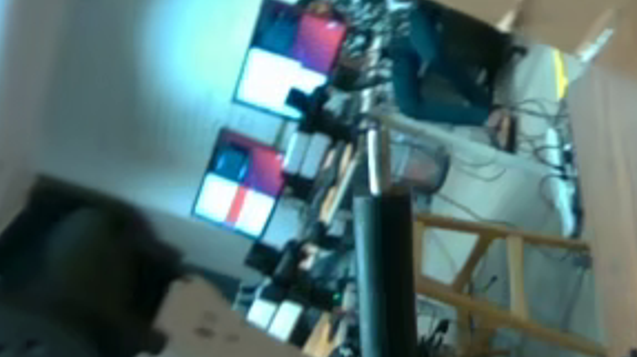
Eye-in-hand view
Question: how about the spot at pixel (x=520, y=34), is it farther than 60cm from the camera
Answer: yes

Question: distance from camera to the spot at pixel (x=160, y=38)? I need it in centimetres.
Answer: 368.4cm

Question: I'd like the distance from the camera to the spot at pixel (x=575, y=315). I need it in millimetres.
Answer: 2649mm

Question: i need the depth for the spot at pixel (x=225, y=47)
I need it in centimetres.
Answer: 363.5cm

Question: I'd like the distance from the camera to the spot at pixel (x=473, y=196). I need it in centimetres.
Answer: 388.1cm

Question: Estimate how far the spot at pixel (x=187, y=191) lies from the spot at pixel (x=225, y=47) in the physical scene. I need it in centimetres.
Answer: 88.2cm

